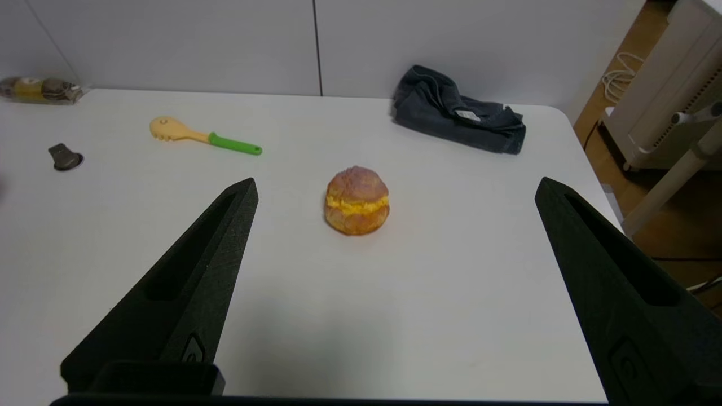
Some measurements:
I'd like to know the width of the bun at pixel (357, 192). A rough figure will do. 7 centimeters
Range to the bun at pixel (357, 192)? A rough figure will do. The bun at pixel (357, 192) sits about 39 centimeters away.
